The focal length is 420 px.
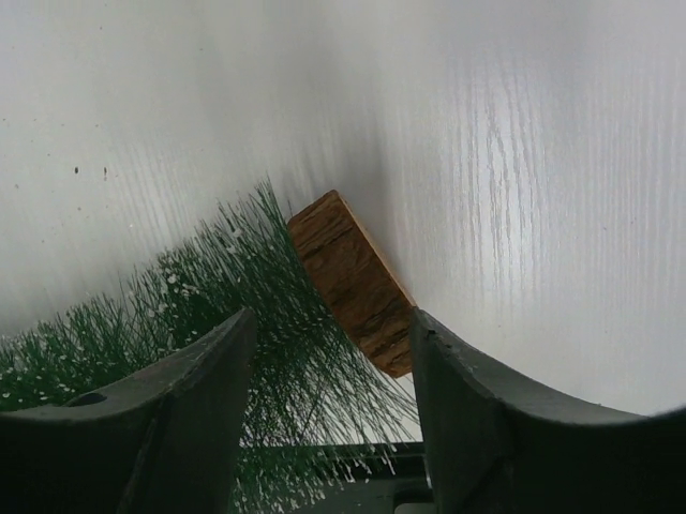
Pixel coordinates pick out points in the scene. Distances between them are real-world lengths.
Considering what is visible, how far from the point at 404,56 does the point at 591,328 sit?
0.17 meters

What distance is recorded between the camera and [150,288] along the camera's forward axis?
0.25 m

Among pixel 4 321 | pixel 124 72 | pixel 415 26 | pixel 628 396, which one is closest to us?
pixel 415 26

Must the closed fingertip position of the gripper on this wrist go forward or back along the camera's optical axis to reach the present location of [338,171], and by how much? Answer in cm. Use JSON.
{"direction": "forward", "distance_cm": 6.7}

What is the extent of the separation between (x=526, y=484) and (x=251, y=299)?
0.20 metres

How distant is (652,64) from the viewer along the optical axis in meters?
0.18

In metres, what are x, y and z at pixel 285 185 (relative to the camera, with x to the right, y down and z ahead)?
(-0.030, -0.039, 0.222)

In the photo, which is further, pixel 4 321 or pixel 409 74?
pixel 4 321

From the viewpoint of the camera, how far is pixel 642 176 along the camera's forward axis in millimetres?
201

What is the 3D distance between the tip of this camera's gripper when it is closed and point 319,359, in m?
0.11

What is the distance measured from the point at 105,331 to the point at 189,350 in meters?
0.20

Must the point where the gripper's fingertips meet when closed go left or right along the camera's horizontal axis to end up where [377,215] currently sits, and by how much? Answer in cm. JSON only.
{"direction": "right", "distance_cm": 2.2}

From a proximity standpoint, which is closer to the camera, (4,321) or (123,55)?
(123,55)

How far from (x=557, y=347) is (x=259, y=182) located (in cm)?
18.8

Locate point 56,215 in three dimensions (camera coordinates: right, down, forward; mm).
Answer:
(-167, -26, 242)

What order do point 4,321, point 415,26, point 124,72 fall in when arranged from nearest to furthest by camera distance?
1. point 415,26
2. point 124,72
3. point 4,321

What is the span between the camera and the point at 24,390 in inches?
11.18

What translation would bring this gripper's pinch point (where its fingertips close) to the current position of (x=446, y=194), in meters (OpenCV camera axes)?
(0.056, -0.054, 0.065)

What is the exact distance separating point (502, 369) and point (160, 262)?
8.23 inches

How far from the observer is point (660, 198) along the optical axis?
0.20 meters

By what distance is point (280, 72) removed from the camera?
0.668 feet

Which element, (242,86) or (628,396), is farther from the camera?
(628,396)

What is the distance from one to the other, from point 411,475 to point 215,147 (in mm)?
237

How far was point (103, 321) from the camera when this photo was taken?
26.2 cm

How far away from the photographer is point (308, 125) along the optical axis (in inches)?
8.28

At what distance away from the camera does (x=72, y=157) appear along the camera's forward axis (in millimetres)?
230

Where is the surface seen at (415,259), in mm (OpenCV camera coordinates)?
(39, 0, 227)
